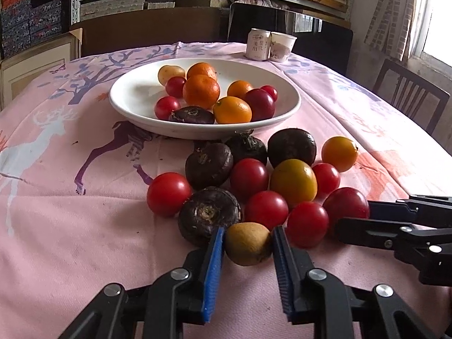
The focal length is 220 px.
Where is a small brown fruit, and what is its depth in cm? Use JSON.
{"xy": [248, 243], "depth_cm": 11.1}
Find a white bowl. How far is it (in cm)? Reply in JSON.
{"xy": [131, 99], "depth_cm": 26.0}
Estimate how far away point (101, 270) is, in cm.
11.2
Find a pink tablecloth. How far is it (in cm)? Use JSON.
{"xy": [70, 237], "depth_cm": 12.2}
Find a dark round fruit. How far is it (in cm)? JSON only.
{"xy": [209, 215], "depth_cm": 13.8}
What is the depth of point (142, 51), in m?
0.523
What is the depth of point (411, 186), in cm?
22.0
